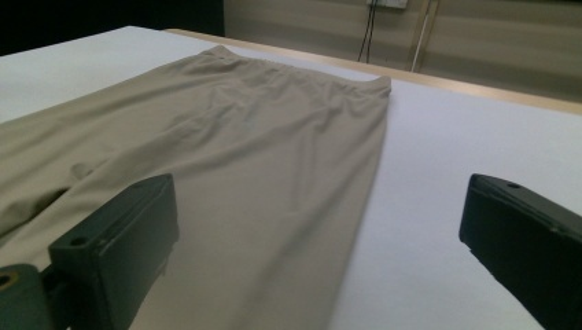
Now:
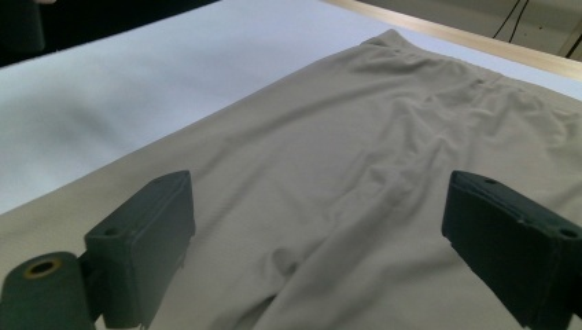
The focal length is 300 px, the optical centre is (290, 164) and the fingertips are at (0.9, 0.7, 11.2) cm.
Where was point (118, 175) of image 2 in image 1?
out of view
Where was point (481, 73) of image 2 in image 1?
[278, 66]
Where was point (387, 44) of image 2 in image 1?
[215, 54]
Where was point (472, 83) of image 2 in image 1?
[267, 70]
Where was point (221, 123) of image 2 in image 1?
[59, 111]
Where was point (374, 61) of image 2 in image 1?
[201, 65]
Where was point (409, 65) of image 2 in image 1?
[227, 65]
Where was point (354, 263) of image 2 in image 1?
[142, 169]
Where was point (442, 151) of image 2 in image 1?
[234, 109]
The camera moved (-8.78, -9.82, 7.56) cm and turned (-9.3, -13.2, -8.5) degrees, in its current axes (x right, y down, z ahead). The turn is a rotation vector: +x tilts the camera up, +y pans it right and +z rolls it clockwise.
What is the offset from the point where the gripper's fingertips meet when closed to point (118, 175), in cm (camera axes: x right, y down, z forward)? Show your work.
In image 1: out of view, so can't triangulate
Estimated depth: about 21.7 cm
Right of the camera: about -12.6 cm
Down from the camera: about 0.8 cm
Offset = (right, down, depth) - fingertips = (-12.6, 0.8, 21.7) - (0.9, 0.7, 11.2) = (-13.5, 0.1, 10.5) cm
Between the fingers? no
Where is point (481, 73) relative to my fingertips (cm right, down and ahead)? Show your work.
In image 1: (278, 66)
Lens distortion: small
With the camera's turn undone = (278, 66) rotated by (9.3, 13.2, 8.5) degrees = (369, 10)
Disparity in x = 369 - 481 = -112 px
Pixels from centre = 369 - 290 = 79 px
Depth = (focal length * move right - pixels from centre * move ahead) / disparity = (300 * (-8.78) - 79 * 7.56) / (-112) = (-2634 - 597.24) / (-112) = -3231.24 / (-112) = 28.9 cm
Right of the camera: about 18.6 cm
Down from the camera: about -8.8 cm
Offset = (right, down, depth) - fingertips = (18.6, -8.8, 28.9) - (0.9, 0.7, 11.2) = (17.7, -9.5, 17.7) cm
Between the fingers? no
